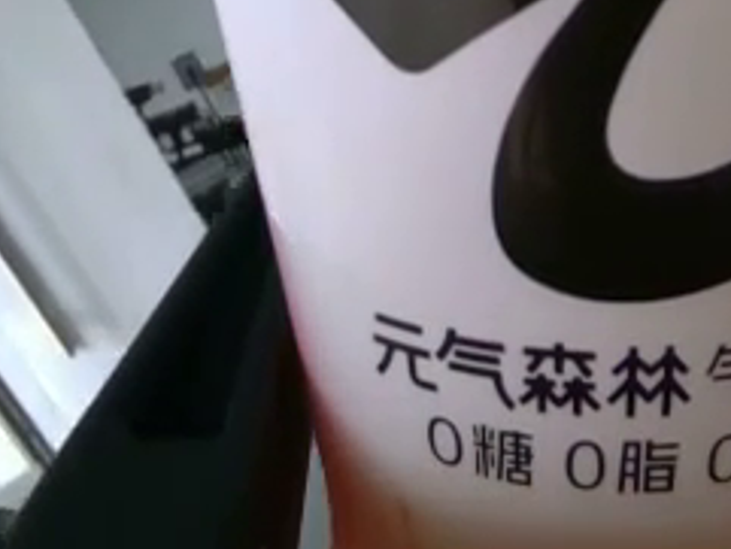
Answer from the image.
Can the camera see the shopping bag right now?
No.
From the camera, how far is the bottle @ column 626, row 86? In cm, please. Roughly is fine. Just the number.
6
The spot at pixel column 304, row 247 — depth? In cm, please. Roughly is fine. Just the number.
8
